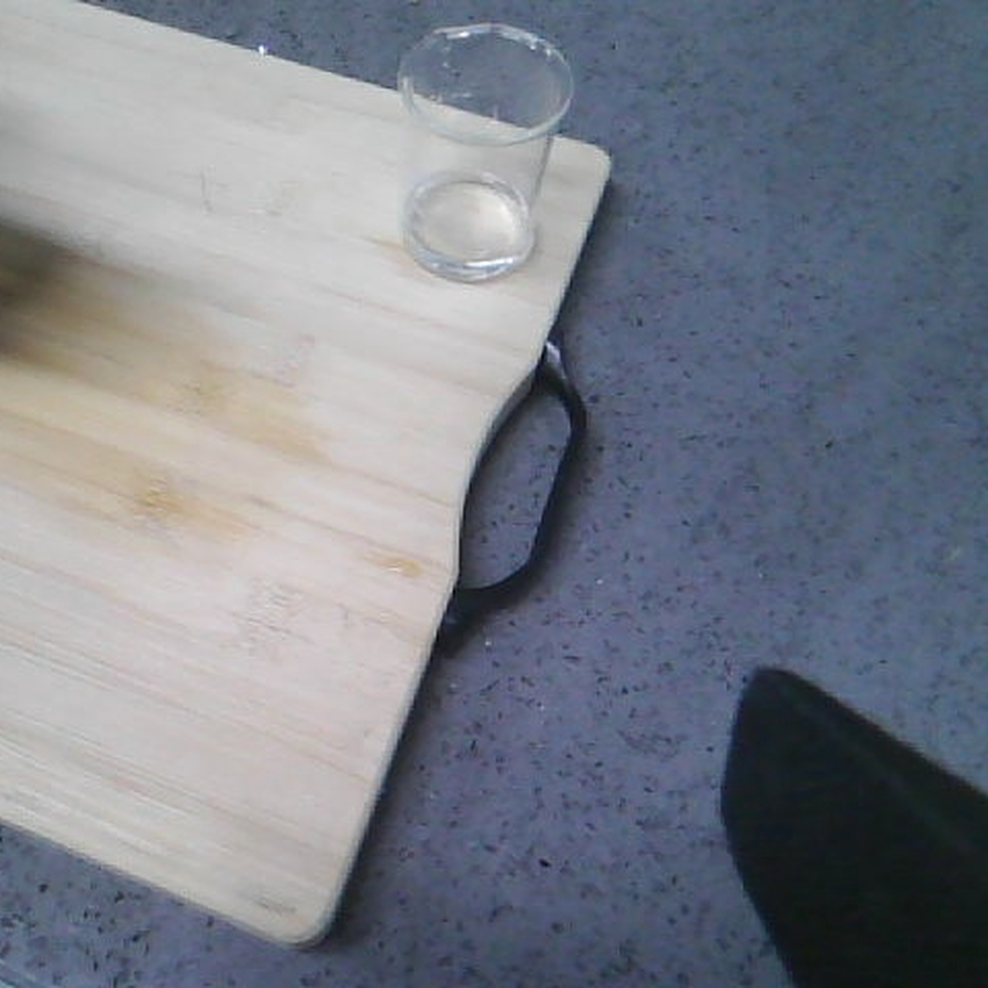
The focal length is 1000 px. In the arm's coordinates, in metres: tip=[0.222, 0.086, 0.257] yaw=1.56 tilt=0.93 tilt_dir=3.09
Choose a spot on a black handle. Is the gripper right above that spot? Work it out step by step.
Black handle: at (472, 606)
Spot straight below the gripper: (352, 939)
Error right in the image ≈ 0.033 m
Error up in the image ≈ 0.079 m
Image right, in the arm's axes = (cos(yaw), sin(yaw)) = (cos(1.56), sin(1.56)) = (0.011, 1.000)
Image up, in the arm's axes = (-sin(yaw), cos(yaw)) = (-1.000, 0.011)
Move = error right × image right + error up × image up = 0.033 × (0.011, 1.000) + 0.079 × (-1.000, 0.011) = (-0.079, 0.034) m
Target = tip + move = (0.222, 0.086) + (-0.079, 0.034) = (0.143, 0.120) m
Length of the move = √((-0.079)² + 0.034²) = 0.086 m
Lined up (within 0.02 m)? 0.086 ≥ 0.02, so no
